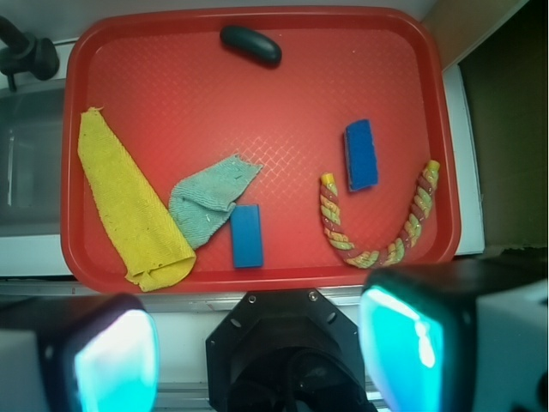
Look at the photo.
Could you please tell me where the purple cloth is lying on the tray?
There is no purple cloth on the tray; the cloths there are yellow and pale teal.
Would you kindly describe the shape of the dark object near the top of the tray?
A rounded, elongated oval
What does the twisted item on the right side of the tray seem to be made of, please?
It seems to be made of braided or twisted rope strands.
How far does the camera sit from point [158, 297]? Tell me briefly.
Point [158, 297] is at a depth of 29.2 cm.
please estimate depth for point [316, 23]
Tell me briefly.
Point [316, 23] sits 31.0 cm from the camera.
